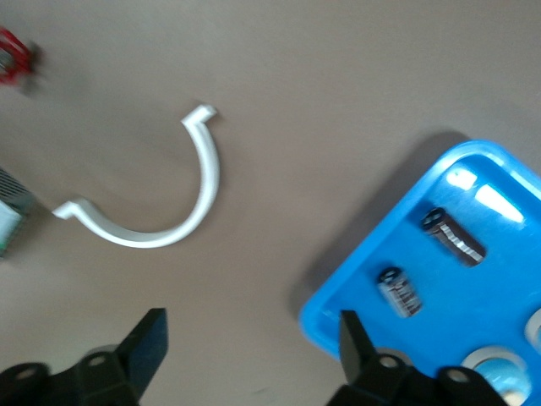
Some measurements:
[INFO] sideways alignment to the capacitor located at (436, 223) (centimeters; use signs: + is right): 17
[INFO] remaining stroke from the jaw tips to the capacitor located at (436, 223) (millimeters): 151
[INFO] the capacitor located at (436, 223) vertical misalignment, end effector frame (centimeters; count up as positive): 3
